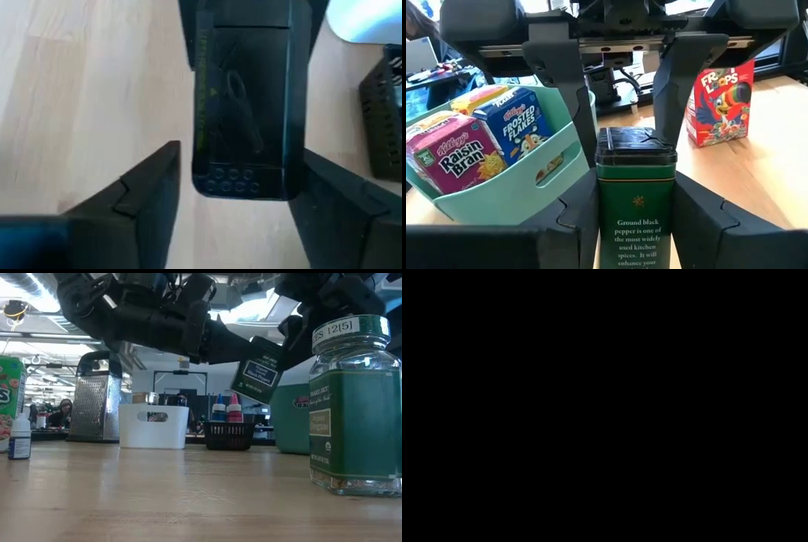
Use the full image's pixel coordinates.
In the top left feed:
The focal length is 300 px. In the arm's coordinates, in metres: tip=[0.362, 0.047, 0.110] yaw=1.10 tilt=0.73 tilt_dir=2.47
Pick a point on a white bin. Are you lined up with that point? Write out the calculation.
White bin: at (393, 17)
Where the gripper would land if lowered straight down: (234, 155)
Offset right in the image ≈ 0.163 m
Offset up in the image ≈ 0.134 m
Image right, in the arm's axes = (cos(yaw), sin(yaw)) = (cos(1.10), sin(1.10)) = (0.454, 0.891)
Image up, in the arm's axes = (-sin(yaw), cos(yaw)) = (-0.891, 0.454)
Move = offset right * image right + offset up * image up = 0.163 * (0.454, 0.891) + 0.134 * (-0.891, 0.454) = (-0.045, 0.206) m
Target = tip + move = (0.362, 0.047) + (-0.045, 0.206) = (0.317, 0.253) m
Distance to move = sqrt((-0.045)^2 + 0.206^2) = 0.211 m
Lined up (within 0.02 m)? 0.211 >= 0.02, so no
